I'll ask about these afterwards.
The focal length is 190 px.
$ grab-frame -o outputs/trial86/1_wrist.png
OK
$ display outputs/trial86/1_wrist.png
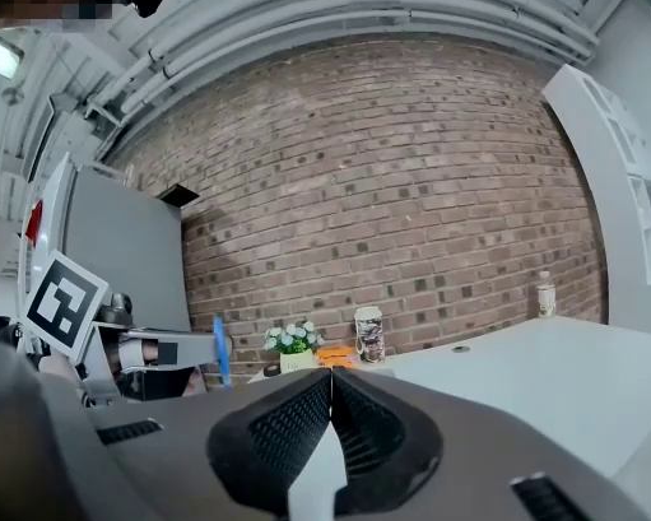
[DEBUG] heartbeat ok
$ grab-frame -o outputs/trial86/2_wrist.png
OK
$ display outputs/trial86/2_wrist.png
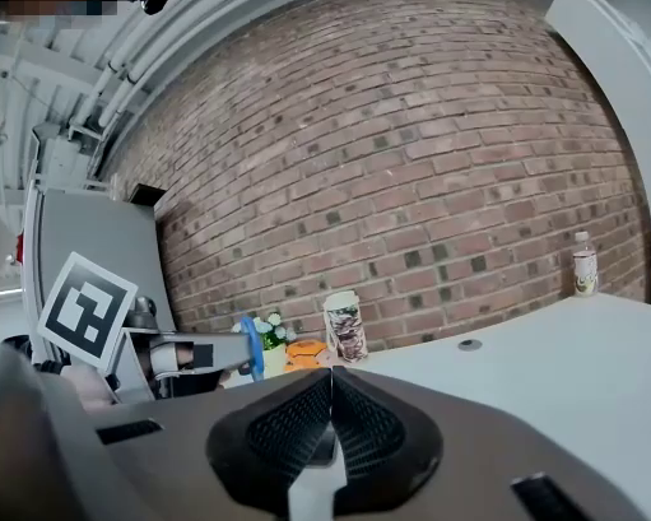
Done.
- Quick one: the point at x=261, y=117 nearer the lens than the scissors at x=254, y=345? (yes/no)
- No
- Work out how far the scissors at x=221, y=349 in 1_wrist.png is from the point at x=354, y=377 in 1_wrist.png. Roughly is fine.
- About 14 cm
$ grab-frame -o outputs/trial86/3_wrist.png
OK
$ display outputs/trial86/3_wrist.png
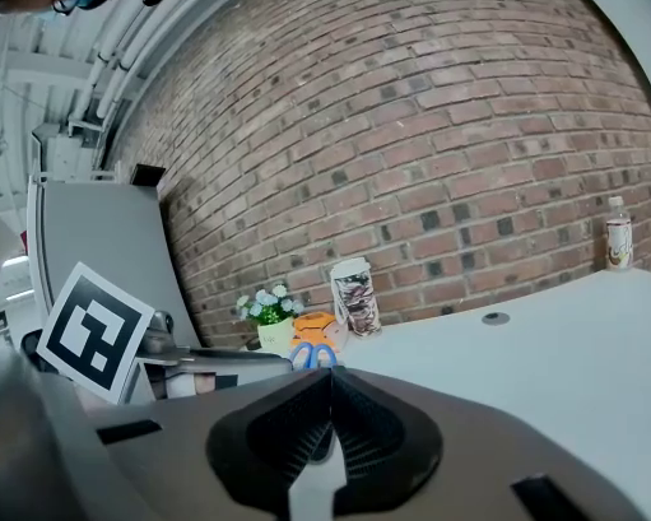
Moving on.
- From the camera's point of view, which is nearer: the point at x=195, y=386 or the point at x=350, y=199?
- The point at x=195, y=386
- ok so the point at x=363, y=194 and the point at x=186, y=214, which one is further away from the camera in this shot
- The point at x=186, y=214
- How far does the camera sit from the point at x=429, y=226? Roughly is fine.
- About 41 cm
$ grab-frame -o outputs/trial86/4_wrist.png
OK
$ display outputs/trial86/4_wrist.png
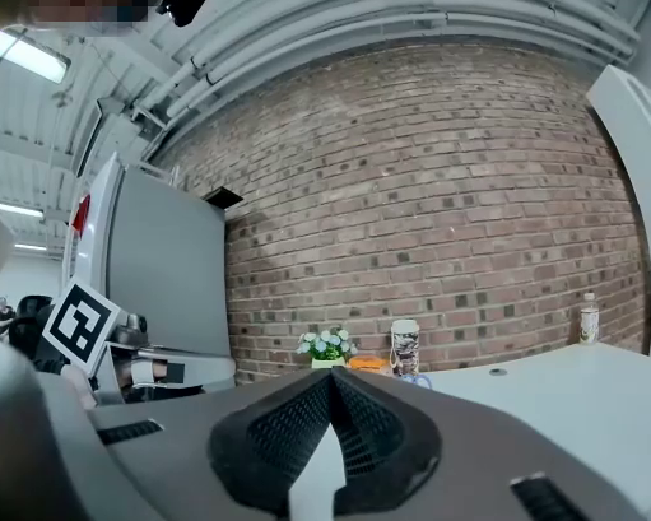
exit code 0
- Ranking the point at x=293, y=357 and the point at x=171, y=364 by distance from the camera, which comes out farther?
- The point at x=293, y=357
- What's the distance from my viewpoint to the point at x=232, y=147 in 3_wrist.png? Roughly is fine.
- About 58 cm
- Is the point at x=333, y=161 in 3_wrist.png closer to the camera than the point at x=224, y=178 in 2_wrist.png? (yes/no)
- Yes
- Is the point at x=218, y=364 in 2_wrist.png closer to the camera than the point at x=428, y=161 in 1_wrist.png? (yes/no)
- Yes
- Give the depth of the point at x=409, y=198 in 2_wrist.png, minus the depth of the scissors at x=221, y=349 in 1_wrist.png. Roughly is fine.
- 32 cm
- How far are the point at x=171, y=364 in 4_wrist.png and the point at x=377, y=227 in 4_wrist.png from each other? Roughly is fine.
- About 68 cm
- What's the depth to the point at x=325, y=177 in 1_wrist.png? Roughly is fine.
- About 73 cm
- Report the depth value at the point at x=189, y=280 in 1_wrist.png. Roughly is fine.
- About 81 cm
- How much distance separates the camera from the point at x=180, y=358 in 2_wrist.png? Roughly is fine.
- About 12 cm
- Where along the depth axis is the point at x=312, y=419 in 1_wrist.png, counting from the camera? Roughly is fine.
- About 8 cm
